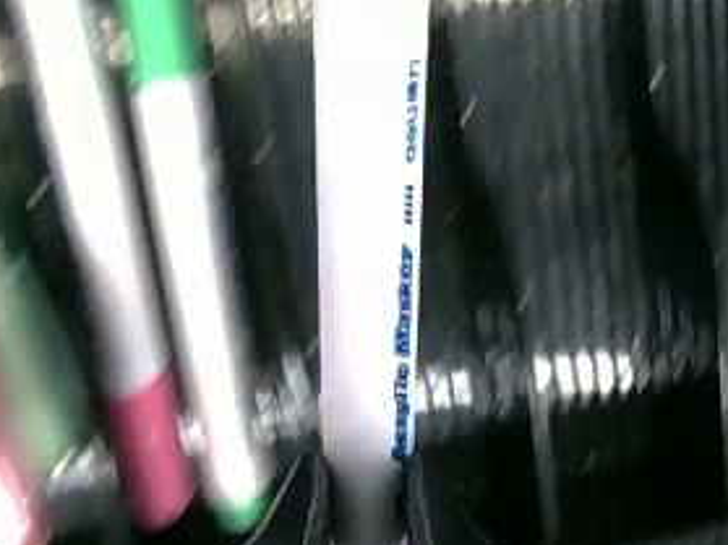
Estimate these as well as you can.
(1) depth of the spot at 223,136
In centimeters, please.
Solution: About 20.5 centimeters.
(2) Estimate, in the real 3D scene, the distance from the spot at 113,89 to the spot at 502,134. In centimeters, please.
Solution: About 8.1 centimeters, straight-line.
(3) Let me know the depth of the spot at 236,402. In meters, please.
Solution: It's about 0.206 meters away.
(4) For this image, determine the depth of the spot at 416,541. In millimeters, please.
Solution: It's 109 millimeters away.
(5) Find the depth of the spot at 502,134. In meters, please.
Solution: 0.220 meters.
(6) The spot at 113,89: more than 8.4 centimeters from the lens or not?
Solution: Yes
